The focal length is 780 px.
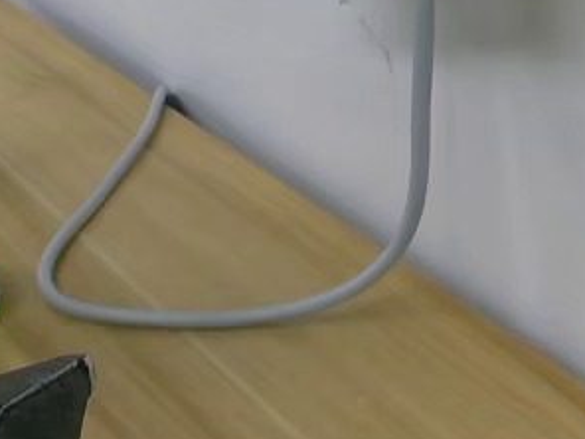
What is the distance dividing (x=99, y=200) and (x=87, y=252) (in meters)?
0.04

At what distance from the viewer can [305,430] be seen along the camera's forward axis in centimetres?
30.2

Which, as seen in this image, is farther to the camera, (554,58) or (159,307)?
(159,307)

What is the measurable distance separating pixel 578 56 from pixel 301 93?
17.5 cm

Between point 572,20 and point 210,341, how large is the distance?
196mm

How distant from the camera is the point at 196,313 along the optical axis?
35.4 cm

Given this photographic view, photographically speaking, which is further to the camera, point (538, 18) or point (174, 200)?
point (174, 200)

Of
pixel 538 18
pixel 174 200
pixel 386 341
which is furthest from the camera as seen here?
pixel 174 200

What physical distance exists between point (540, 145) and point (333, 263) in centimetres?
12.0

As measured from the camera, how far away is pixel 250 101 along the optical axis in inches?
17.71

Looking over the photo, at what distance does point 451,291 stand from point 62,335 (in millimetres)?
183

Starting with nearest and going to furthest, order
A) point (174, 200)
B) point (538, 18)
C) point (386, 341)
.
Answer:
point (538, 18)
point (386, 341)
point (174, 200)

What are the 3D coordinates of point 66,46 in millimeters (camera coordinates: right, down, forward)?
(-164, -123, 567)

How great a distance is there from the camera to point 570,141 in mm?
272

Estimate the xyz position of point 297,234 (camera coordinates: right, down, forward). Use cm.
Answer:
(0.2, 0.8, 38.6)

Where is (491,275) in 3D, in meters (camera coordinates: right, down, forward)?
(0.089, 0.026, 0.344)

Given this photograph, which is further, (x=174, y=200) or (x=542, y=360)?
(x=174, y=200)

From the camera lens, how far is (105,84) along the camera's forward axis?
51.8cm

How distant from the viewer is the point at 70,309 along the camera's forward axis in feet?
1.18

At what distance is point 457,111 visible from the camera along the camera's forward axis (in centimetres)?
31.1

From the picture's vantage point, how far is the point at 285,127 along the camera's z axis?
0.43m

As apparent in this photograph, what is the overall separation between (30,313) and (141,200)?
8.8cm

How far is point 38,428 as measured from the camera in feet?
0.27
